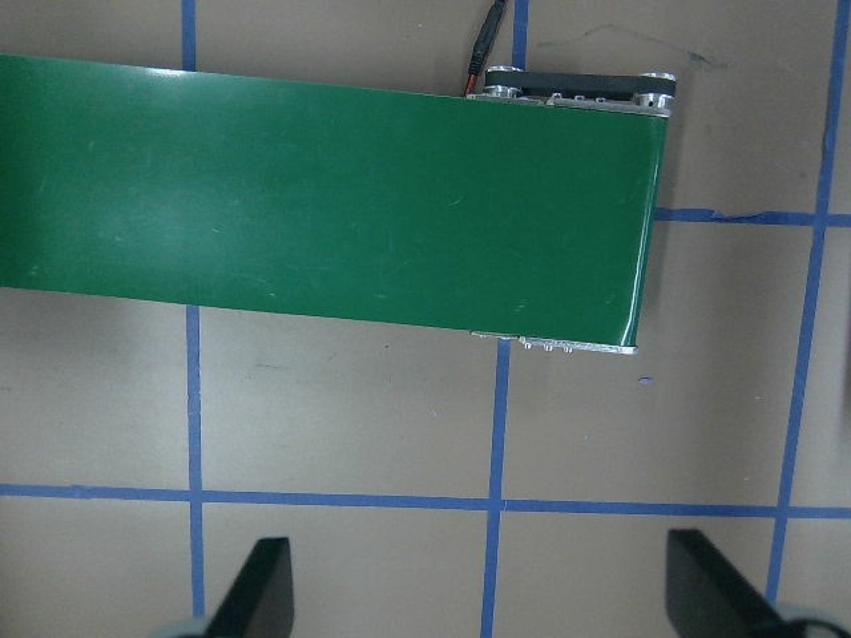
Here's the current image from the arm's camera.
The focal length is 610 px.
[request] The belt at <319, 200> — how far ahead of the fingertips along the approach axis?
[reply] About 25.4 cm.
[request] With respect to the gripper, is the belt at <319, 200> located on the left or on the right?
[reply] From what I can see, left.
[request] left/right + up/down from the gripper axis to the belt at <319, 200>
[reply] It's 8.4 cm to the left and 11.3 cm up in the gripper's frame.
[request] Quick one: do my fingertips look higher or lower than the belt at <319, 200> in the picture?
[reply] In the picture, the fingertips appear lower than the belt at <319, 200>.
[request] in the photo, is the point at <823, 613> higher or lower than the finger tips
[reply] The point at <823, 613> is lower in the photo.
